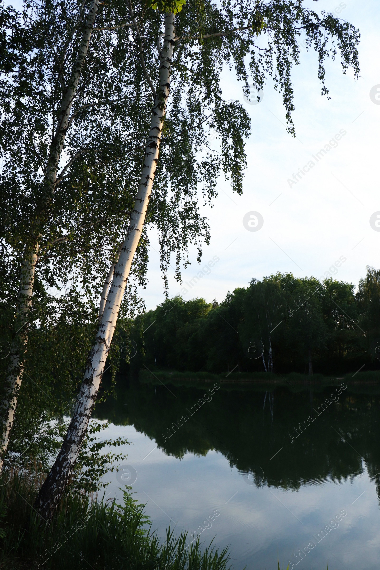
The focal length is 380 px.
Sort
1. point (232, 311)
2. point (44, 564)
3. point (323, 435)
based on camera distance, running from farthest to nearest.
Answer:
point (232, 311) → point (323, 435) → point (44, 564)

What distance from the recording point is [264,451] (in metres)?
11.8

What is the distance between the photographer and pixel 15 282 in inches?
203

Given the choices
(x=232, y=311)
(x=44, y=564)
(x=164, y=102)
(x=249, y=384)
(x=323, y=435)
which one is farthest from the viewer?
(x=232, y=311)

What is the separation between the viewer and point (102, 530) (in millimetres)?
3904

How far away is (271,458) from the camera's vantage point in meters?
11.1

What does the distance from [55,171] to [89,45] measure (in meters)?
2.62

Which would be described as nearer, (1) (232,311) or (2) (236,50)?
(2) (236,50)

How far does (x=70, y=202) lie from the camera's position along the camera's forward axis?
5125 millimetres

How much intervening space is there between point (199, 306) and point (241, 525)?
53.2 meters

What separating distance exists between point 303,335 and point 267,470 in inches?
1109

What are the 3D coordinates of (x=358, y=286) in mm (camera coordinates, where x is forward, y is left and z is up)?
(35938, -15851, -101)

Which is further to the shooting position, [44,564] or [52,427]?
[52,427]

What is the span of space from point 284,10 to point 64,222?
14.8 feet

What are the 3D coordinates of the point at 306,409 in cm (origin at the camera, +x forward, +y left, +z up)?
(1888, -574, -617)

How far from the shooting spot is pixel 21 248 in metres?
4.30

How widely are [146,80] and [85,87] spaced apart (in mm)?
1013

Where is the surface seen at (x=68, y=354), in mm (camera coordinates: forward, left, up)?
(4812, 1533, -881)

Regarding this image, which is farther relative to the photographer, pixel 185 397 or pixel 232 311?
pixel 232 311

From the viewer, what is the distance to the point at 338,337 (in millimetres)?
40312

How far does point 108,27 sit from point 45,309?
4902 millimetres

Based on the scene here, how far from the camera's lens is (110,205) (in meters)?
5.02

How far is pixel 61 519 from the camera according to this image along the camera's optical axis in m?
3.97
